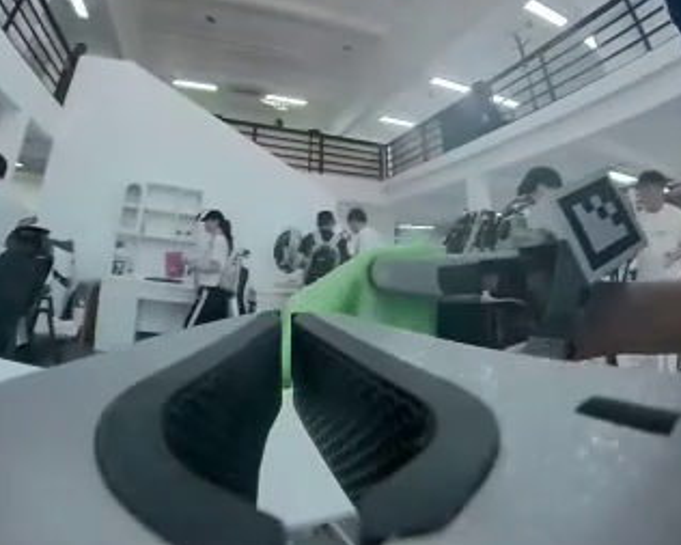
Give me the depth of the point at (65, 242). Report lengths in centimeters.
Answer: about 262.4 cm
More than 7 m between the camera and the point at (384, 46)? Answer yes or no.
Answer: no
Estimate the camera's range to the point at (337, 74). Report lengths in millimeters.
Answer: about 6186 mm
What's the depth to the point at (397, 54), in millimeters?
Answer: about 5525 mm
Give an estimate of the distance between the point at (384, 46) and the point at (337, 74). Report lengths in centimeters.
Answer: about 132.2 cm
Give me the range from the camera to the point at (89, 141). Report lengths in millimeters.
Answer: about 2784 mm
